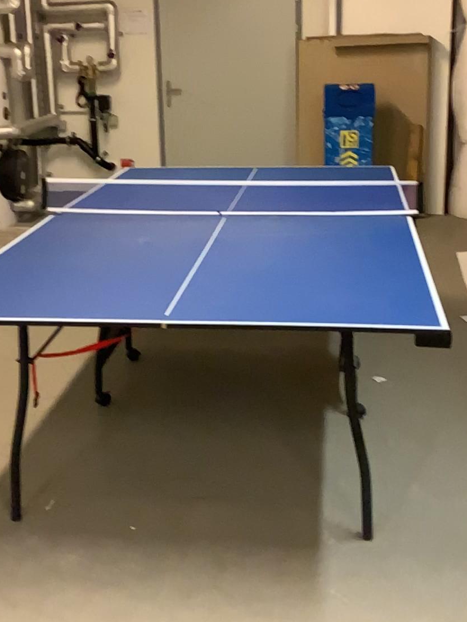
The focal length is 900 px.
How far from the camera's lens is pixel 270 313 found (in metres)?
2.41

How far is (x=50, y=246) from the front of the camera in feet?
10.5

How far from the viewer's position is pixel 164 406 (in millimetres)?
3760

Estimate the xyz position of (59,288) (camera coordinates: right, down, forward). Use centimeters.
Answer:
(-52, -7, 270)

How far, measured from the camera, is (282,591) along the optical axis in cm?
256

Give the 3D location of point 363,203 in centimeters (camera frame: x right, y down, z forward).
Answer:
(53, -44, 367)

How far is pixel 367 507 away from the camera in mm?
2806

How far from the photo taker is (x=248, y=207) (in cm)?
366

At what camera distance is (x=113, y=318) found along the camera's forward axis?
2.41 meters

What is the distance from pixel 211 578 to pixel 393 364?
5.90ft

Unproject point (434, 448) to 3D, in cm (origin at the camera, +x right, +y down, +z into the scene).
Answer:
(73, 49, 333)

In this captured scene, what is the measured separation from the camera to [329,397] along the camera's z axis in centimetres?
383

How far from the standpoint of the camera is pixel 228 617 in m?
2.46
